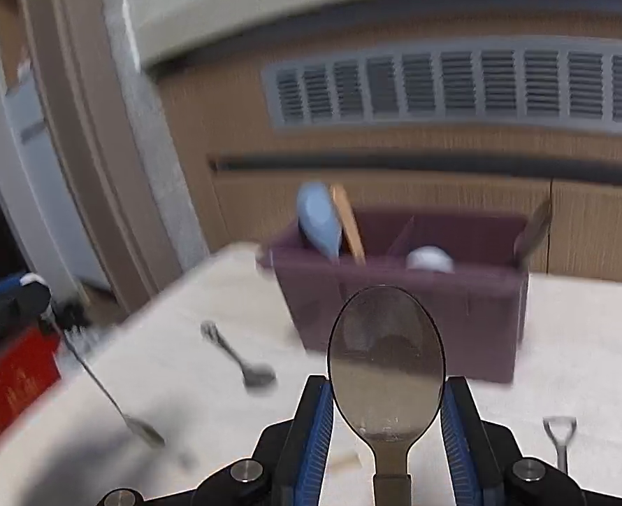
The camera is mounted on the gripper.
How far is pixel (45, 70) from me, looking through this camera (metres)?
0.495
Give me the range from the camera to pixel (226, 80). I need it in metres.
0.494
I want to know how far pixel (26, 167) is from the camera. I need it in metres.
1.504
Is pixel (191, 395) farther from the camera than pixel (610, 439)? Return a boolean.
true
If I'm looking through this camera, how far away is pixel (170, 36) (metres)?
0.473
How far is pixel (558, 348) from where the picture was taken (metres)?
0.294
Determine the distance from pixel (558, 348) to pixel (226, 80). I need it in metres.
0.461
